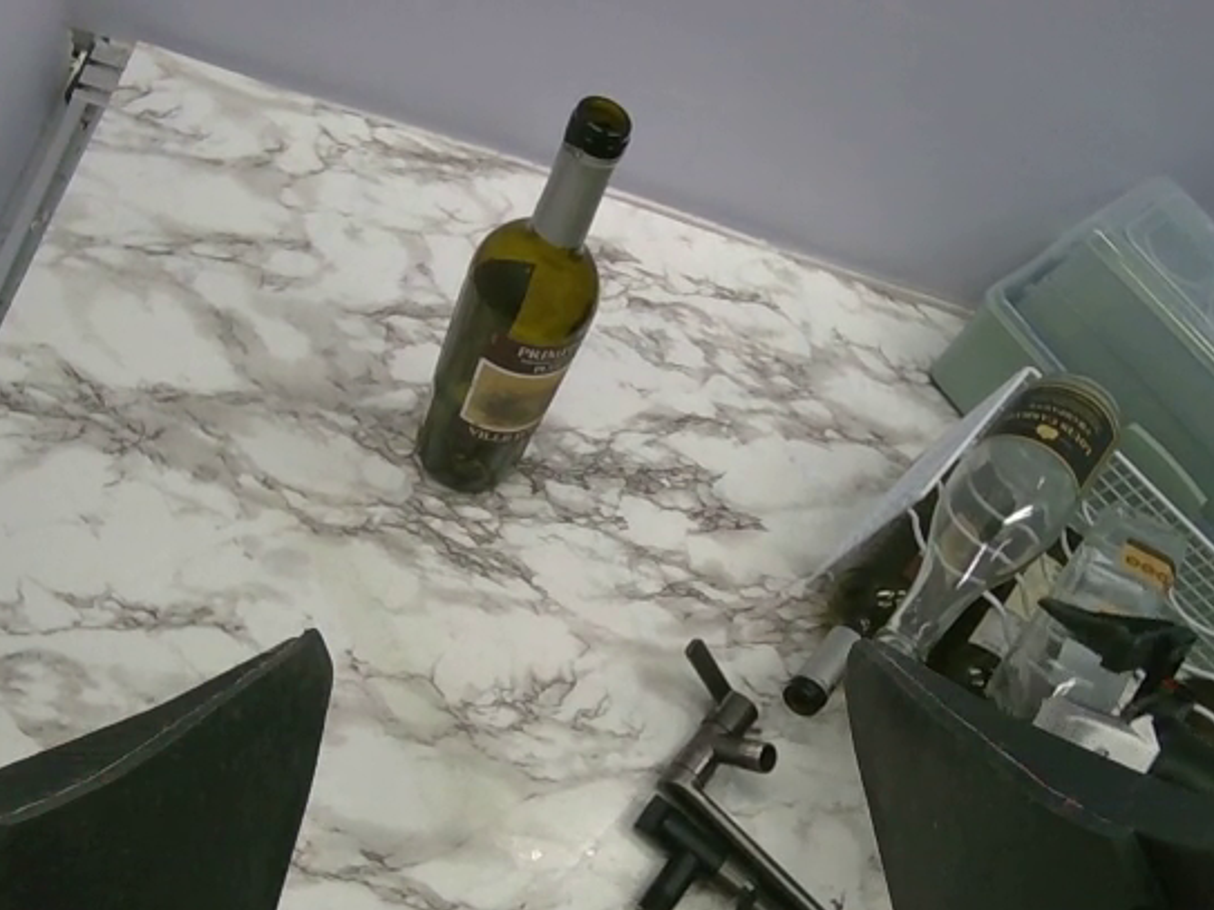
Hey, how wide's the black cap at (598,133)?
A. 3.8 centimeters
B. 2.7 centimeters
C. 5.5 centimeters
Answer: B
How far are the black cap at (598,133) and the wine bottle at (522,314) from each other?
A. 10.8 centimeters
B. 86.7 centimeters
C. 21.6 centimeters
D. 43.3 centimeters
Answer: A
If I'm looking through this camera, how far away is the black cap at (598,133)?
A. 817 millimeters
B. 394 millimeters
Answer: B
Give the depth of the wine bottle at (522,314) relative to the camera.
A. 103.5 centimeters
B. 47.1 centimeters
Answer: B
